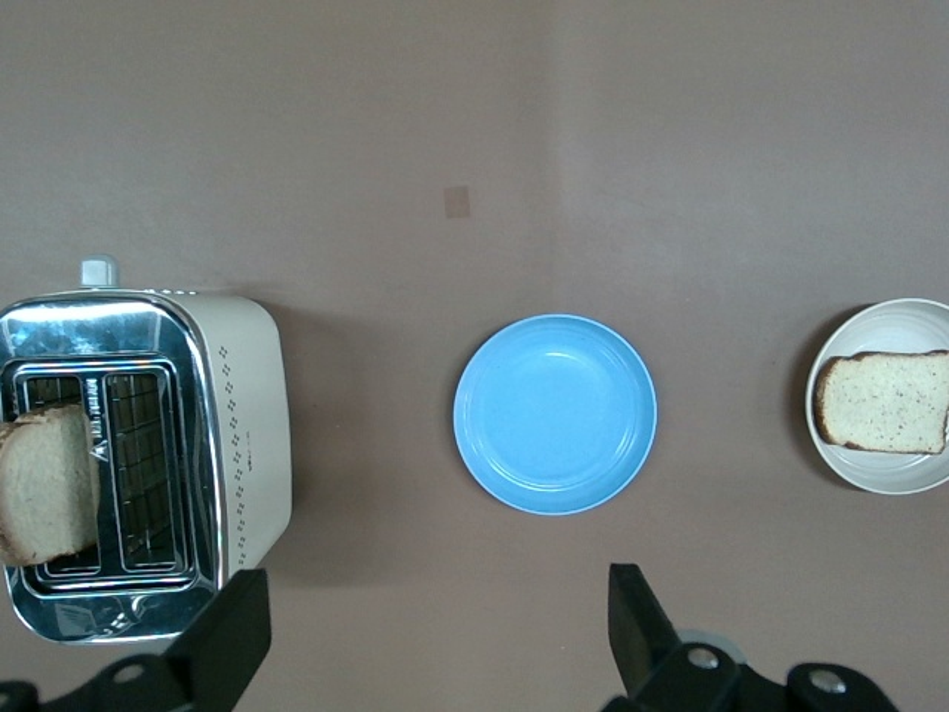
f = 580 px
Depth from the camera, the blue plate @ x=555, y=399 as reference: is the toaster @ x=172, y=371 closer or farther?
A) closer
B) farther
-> A
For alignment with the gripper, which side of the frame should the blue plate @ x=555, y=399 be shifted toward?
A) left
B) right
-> A
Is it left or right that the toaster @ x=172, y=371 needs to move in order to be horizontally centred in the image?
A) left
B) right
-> B
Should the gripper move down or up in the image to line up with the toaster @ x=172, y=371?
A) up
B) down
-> A
